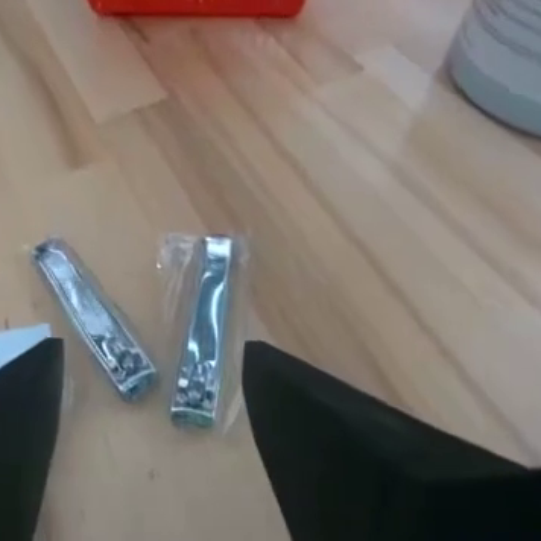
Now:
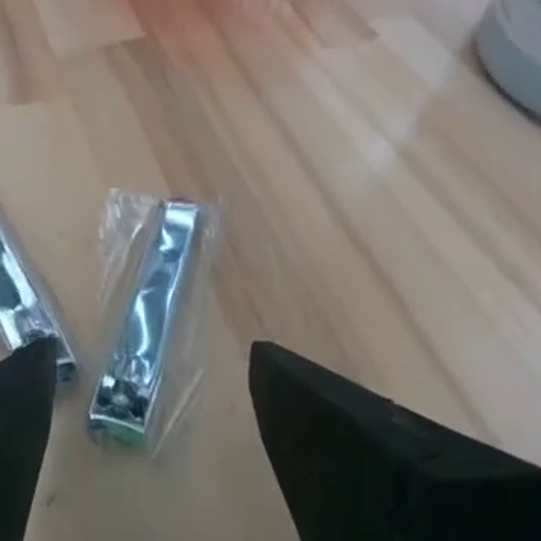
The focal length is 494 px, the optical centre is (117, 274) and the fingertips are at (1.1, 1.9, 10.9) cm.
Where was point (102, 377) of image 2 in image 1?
[177, 380]
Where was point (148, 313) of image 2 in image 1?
[203, 328]
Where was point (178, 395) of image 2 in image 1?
[235, 387]
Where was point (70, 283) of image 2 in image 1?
[142, 312]
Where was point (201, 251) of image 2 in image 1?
[239, 275]
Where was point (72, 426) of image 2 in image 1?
[157, 418]
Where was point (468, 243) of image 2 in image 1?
[456, 241]
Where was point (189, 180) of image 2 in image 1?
[221, 217]
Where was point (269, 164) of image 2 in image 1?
[284, 195]
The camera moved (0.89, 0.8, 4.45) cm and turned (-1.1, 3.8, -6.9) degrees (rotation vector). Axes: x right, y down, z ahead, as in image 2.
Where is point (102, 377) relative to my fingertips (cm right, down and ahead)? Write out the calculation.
Same point in image 1: (177, 380)
Lens distortion: small
Without the rotation = (177, 380) rotated by (1.1, -3.8, 6.9) degrees = (131, 374)
Disparity in x = 131 - 102 = 29 px
Pixels from centre = 131 - 117 = 14 px
Depth = (focal length * move right - pixels from centre * move ahead) / disparity = (494 * 0.89 - 14 * 4.45) / 29 = (439.66 - 62.3) / 29 = 377.36 / 29 = 13.0 cm
Right of the camera = (x - centre x) * depth / focal length = (102 - 117) * 13.0 / 494 = -0.4 cm
Down from the camera = (y - centre y) * depth / focal length = (377 - 274) * 13.0 / 494 = 2.7 cm
From the fingertips = (right, down, depth) - fingertips = (-0.4, 2.7, 13.0) - (1.1, 1.9, 10.9) = (-1.5, 0.8, 2.1) cm
If I closed now, would that point be between the fingertips? no
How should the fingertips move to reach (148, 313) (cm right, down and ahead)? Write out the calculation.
Same point in image 1: (203, 328)
Lens distortion: small, but there's too little parallax to triangulate reliably
Estimated depth: about 13.1 cm
Right of the camera = (x - centre x) * depth / focal length = (148 - 117) * 13.1 / 494 = 0.8 cm
Down from the camera = (y - centre y) * depth / focal length = (313 - 274) * 13.1 / 494 = 1.0 cm
From the fingertips = (right, down, depth) - fingertips = (0.8, 1.0, 13.1) - (1.1, 1.9, 10.9) = (-0.3, -0.9, 2.2) cm
If I closed now, would that point be between the fingertips? no
